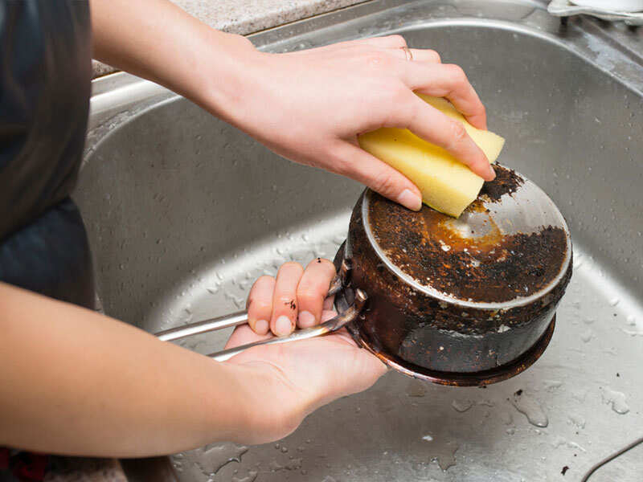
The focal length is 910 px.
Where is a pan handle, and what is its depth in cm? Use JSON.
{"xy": [293, 336], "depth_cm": 63.0}
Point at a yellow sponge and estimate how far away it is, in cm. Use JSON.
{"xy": [434, 161], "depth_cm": 60.9}
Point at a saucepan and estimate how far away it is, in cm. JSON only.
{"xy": [446, 283], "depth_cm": 57.2}
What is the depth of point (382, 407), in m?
0.768
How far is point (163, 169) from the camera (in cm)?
78.7
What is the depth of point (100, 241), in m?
0.735
